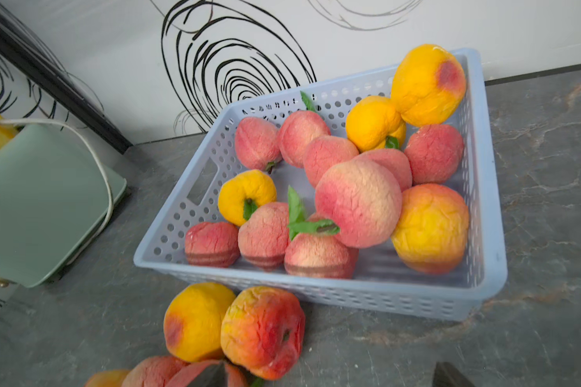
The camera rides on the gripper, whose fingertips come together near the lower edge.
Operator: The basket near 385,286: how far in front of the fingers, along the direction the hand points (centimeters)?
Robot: ~7.5 cm
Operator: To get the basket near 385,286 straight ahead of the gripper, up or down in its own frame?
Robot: down
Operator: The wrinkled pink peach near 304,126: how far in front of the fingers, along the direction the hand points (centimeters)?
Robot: ~28.5 cm
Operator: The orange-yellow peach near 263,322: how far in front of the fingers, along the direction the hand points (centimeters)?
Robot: ~9.0 cm
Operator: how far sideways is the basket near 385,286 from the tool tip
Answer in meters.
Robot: right: 0.036 m
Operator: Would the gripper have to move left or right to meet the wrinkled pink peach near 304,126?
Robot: left
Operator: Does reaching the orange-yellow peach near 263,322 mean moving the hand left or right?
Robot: left
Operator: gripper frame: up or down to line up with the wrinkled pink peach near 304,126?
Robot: up
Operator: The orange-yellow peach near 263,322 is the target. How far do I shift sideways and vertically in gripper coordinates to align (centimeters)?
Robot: left: 5.3 cm, down: 6.7 cm
